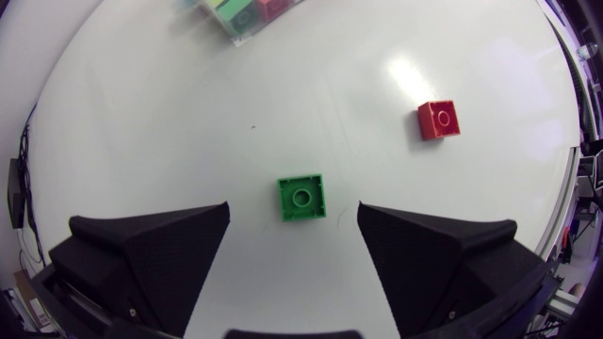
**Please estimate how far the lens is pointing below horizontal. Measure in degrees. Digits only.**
90

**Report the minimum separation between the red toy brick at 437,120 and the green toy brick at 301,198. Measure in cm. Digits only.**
10.0

